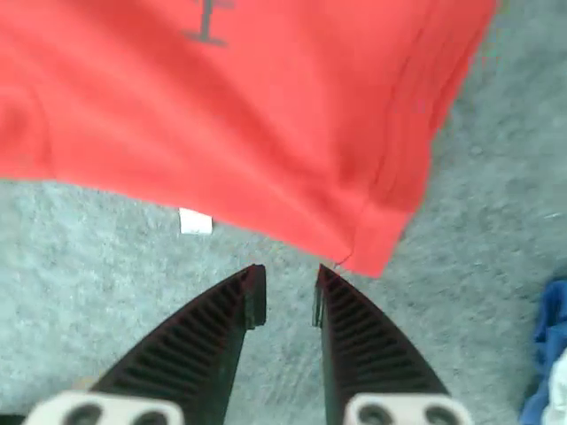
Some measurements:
Operator: What's the camera depth reading for pixel column 198, row 116? (Unit: centimetres) No need to be exact. Just the number.
Robot: 16
Operator: I'm wondering how far pixel column 196, row 343 is from pixel column 337, row 320. (Unit: centimetres) No need to be exact. Just the number.
Robot: 4
Operator: Can you tell how far pixel column 218, row 130 is from the camera? (Unit: centimetres) No need to be exact. Just the number.
Robot: 17
Operator: In this picture, how far from the camera is pixel column 506, row 197? (Unit: centimetres) No need to be exact. Just the number.
Robot: 17
Operator: what depth is pixel column 337, row 320 at
(Unit: centimetres) No need to be exact. Just the number.
Robot: 10
